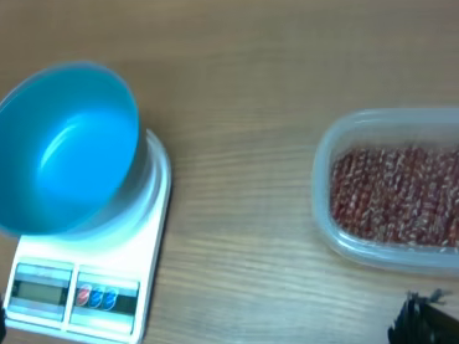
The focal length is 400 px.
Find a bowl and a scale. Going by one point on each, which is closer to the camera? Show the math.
Bowl: at (375, 127), depth ≈ 32.1 cm
Scale: at (80, 282), depth ≈ 38.9 cm
Compare the depths: 32.1 < 38.9
Closer to the camera: bowl
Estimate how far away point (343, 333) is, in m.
0.33
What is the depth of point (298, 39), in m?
0.46
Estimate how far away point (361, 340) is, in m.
0.32
